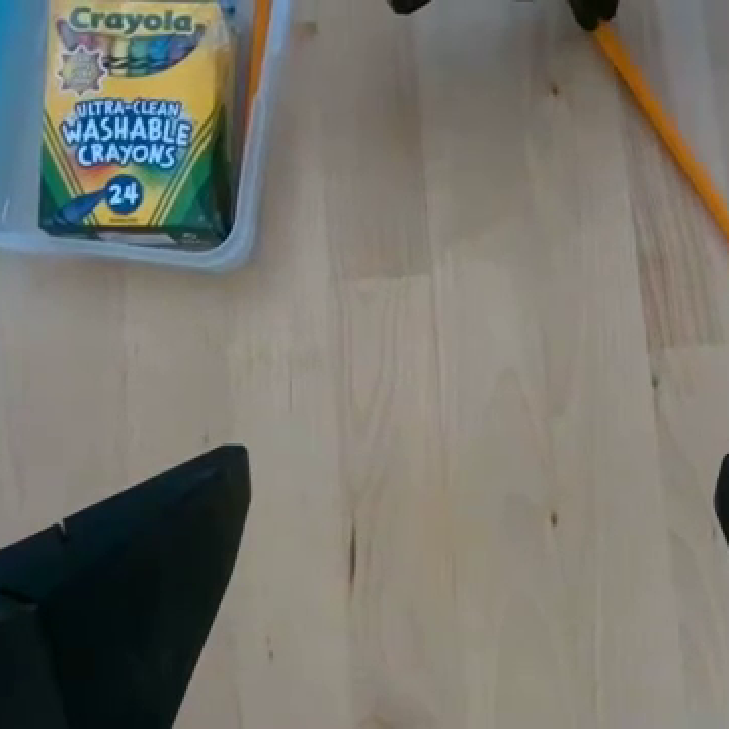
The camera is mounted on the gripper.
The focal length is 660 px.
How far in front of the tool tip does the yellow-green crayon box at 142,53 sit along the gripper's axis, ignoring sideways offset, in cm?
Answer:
20.0
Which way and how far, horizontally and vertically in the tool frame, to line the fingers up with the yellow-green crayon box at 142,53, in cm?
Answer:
left 12.7; up 8.7
